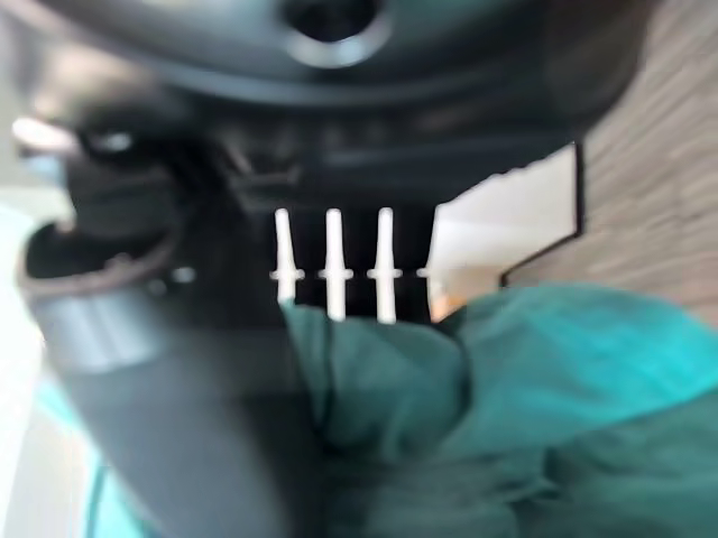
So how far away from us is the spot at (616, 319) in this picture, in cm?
9.7 cm

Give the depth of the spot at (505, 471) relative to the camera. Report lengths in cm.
8.8 cm

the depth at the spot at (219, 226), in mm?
65 mm

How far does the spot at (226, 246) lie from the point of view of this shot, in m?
0.066 m

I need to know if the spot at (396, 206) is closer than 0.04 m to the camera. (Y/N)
N

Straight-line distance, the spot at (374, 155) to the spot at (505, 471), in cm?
8.5 cm

